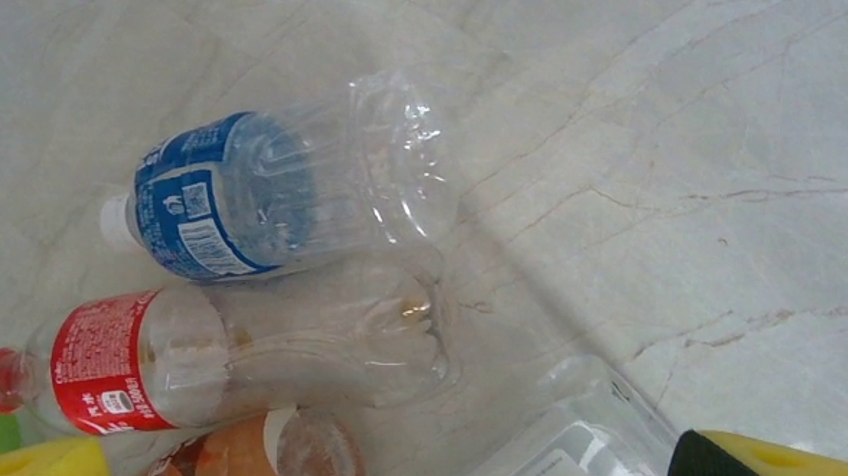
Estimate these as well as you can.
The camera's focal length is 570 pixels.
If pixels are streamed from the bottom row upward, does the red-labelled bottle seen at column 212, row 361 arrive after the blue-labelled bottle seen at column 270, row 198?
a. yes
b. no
b. no
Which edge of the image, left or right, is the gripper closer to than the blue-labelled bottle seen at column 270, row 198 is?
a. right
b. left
a. right
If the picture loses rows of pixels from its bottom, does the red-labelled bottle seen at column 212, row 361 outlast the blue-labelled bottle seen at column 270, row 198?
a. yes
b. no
b. no
